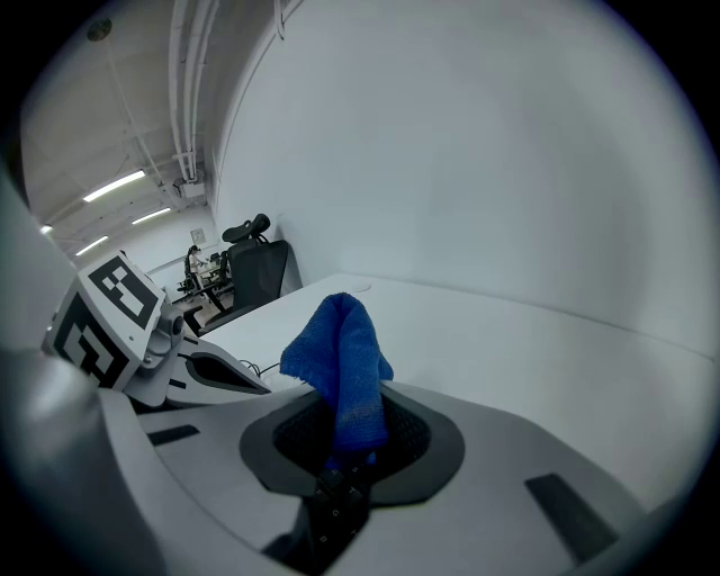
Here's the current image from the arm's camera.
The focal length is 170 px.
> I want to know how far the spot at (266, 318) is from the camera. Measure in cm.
39 centimetres
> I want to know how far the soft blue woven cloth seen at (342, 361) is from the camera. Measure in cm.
9 centimetres
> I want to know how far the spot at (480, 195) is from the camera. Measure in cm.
25 centimetres
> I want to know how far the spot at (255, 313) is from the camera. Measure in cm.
43 centimetres
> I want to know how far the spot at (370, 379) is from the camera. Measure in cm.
8 centimetres
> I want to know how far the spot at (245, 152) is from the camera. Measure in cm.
88 centimetres
